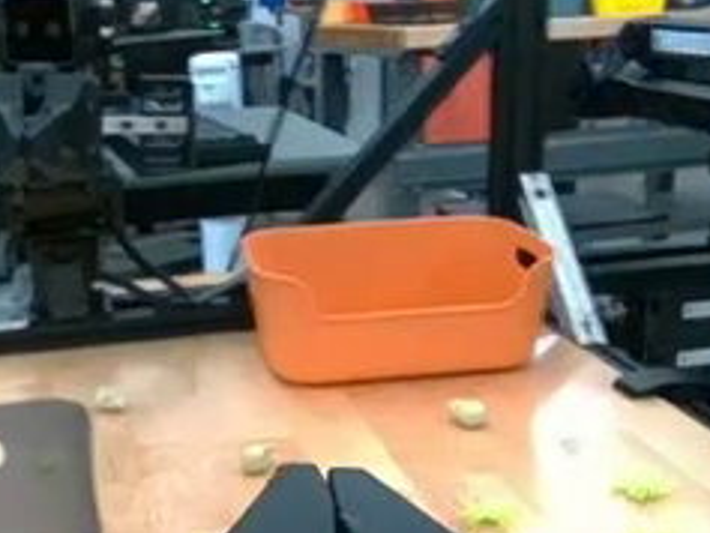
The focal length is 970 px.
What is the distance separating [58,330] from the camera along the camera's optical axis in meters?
0.729

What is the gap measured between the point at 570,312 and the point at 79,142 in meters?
0.382

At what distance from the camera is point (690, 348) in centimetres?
88.1

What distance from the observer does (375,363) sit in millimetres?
653

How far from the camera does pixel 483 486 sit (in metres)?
0.516

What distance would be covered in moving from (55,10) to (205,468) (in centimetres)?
29.3

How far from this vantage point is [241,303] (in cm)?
77.1

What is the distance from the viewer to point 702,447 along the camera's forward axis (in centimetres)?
56.3

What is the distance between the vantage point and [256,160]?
1.137 metres

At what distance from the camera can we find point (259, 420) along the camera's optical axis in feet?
1.971

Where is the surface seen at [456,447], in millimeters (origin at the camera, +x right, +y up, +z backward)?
(57, -105, -562)

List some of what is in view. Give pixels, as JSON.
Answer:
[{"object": "orange tray", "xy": [396, 294]}]

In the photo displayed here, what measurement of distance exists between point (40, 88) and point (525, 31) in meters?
0.391

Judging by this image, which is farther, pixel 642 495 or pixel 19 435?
pixel 642 495

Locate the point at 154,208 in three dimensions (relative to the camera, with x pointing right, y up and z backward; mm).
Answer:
(-224, 64, -1068)

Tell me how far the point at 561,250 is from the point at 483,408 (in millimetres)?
222

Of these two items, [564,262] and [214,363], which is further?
[564,262]

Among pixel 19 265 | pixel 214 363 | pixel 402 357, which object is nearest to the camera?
pixel 402 357
